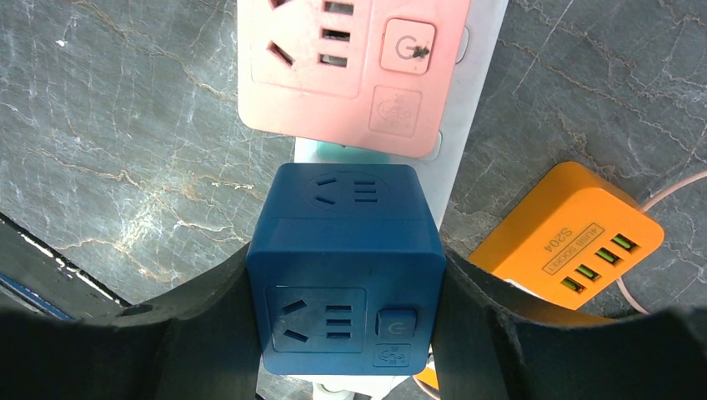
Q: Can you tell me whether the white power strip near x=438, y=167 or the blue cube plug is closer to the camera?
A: The blue cube plug.
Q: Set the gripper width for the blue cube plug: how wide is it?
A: 0.058 m.
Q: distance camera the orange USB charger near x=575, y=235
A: 0.169 m.
